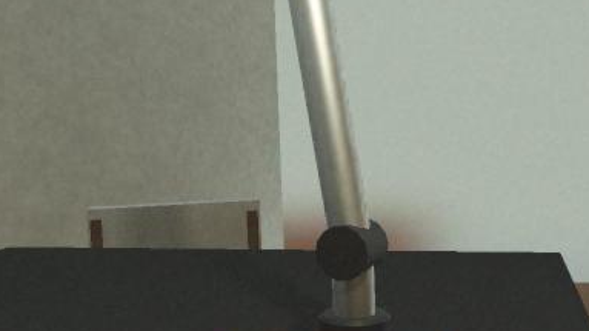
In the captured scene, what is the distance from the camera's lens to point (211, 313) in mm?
950

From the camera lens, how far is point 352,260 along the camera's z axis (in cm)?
76.2

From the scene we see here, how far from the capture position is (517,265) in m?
1.170

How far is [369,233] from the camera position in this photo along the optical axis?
77.8cm

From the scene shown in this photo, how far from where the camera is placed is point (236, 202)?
76.63 inches

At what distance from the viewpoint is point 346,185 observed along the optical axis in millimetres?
772

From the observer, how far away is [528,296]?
98.5cm
